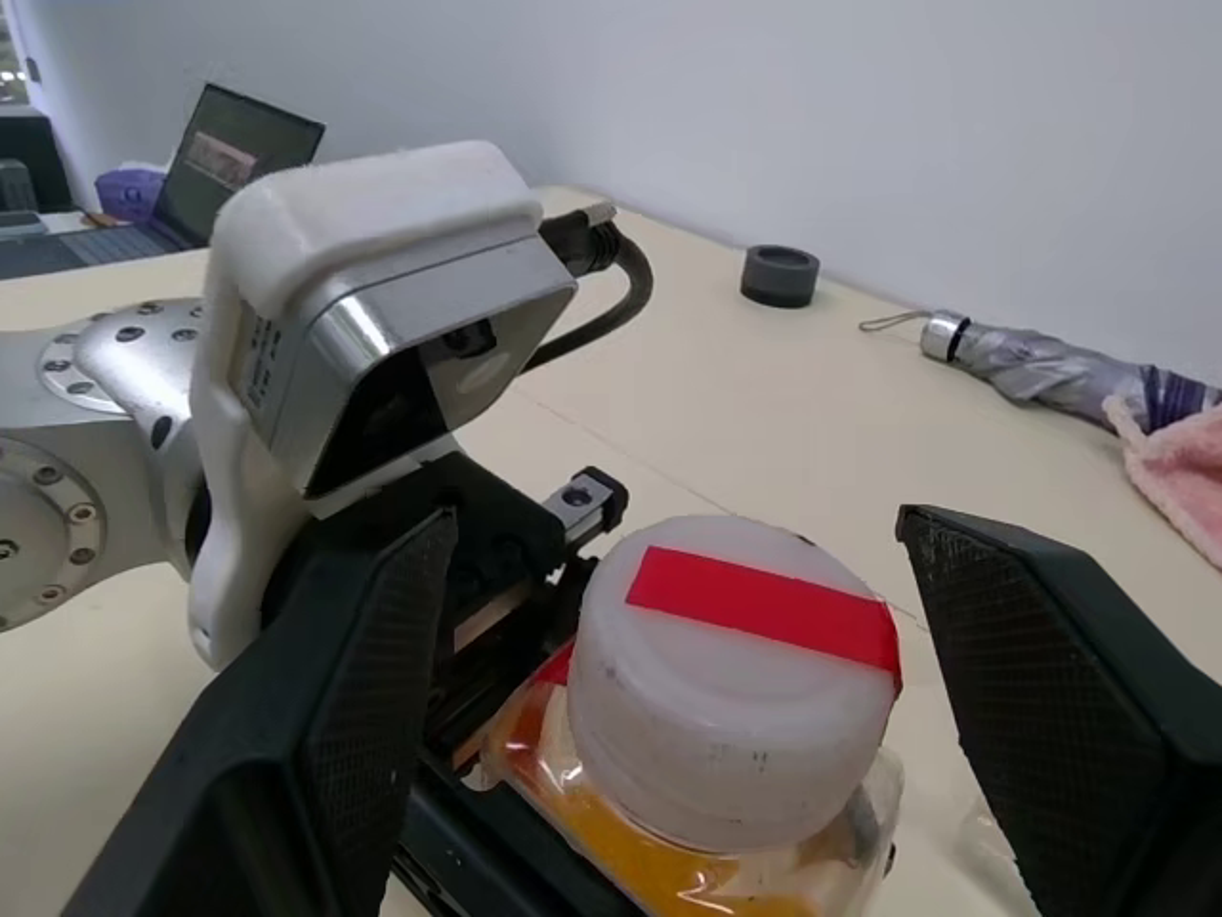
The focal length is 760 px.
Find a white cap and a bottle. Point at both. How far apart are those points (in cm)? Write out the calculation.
White cap: at (732, 736), depth ≈ 8.3 cm
Bottle: at (694, 744), depth ≈ 8.4 cm
Offset in the image plane ≈ 0.4 cm
Depth offset = 8.4 − 8.3 = 0.1 cm
Distance = √(offset in the image plane² + depth offset²) = √(0.4² + 0.1²) = 0.4 cm
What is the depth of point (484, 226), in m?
0.108
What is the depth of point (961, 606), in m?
0.086
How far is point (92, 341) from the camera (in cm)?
18.1
